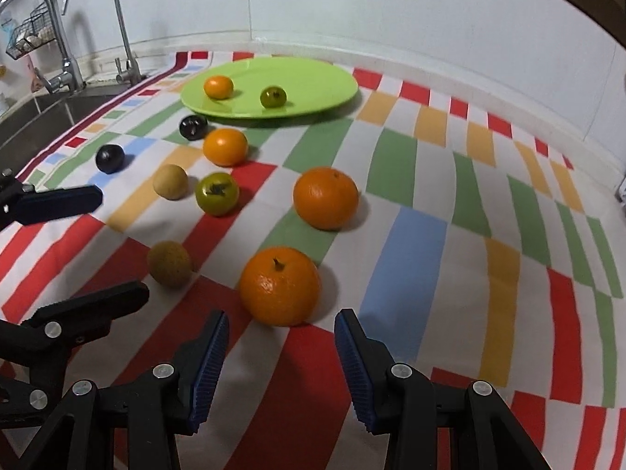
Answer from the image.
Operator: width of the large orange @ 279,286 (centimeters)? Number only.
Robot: 3.9
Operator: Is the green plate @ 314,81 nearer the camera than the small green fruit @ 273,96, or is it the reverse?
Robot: small green fruit
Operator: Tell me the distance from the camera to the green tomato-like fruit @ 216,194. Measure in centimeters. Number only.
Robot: 17.8
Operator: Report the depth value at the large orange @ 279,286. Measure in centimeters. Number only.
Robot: 12.5
